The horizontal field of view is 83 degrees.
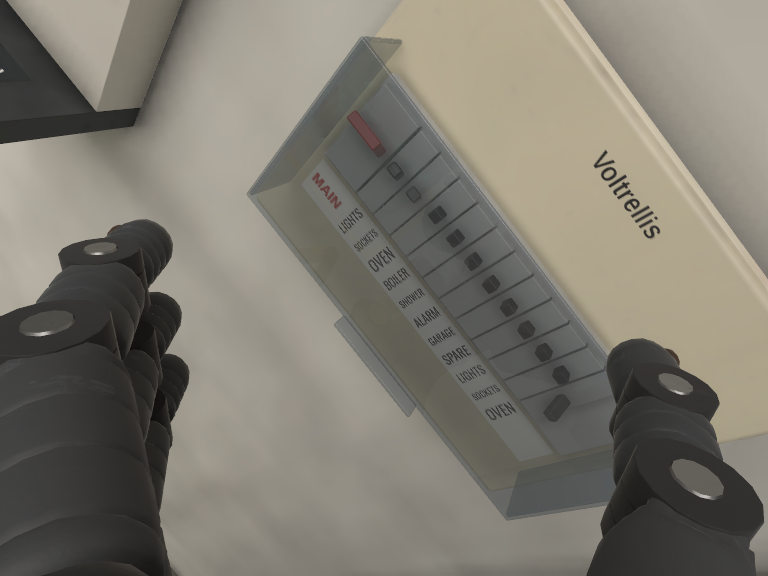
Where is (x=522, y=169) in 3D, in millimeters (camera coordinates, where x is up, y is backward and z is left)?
(67, -243, -78)

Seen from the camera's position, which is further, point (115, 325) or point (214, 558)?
point (214, 558)

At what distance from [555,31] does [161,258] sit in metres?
0.21

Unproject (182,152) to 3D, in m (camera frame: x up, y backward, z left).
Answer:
(0.150, -0.477, 0.223)

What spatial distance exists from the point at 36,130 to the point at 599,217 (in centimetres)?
48.7

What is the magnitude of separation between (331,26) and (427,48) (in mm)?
139

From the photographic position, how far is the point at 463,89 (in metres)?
0.24

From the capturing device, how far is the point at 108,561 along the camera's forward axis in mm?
41

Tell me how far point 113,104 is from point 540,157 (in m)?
0.43

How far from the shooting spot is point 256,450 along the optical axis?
0.68 meters

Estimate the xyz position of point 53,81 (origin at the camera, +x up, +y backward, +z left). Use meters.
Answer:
(0.202, -0.421, 0.323)

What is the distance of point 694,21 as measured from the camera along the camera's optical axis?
0.791 ft

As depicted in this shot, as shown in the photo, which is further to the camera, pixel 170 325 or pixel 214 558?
pixel 214 558

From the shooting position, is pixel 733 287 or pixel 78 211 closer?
pixel 733 287

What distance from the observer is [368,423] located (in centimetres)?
52.3

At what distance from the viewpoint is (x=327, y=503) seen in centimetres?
64.7

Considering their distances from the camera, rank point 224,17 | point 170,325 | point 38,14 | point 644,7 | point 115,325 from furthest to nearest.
point 38,14 > point 224,17 > point 644,7 > point 170,325 > point 115,325

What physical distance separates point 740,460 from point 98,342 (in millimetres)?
432

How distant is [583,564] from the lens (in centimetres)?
45.4

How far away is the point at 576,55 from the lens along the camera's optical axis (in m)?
0.21

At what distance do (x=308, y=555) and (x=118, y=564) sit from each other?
2.761ft

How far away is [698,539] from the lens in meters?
0.07

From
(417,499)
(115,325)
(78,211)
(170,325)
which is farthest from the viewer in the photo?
(78,211)
